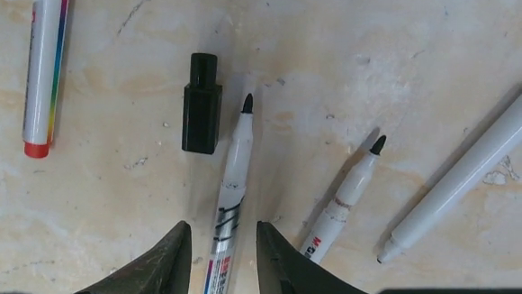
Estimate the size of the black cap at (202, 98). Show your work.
True size ≈ 3.4 cm
Edges: (199, 152), (205, 53)
Size in the image = √((205 − 199)² + (152 − 53)²) = 99 px
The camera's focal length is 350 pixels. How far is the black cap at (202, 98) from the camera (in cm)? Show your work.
Distance from the camera = focal length × true size / size in the image = 350 × 3.4 / 99 = 12.0 cm
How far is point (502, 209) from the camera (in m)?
0.138
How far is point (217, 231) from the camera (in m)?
0.147
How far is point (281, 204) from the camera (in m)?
0.147
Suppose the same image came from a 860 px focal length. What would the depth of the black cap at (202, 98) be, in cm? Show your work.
Distance from the camera = focal length × true size / size in the image = 860 × 3.4 / 99 = 29.5 cm
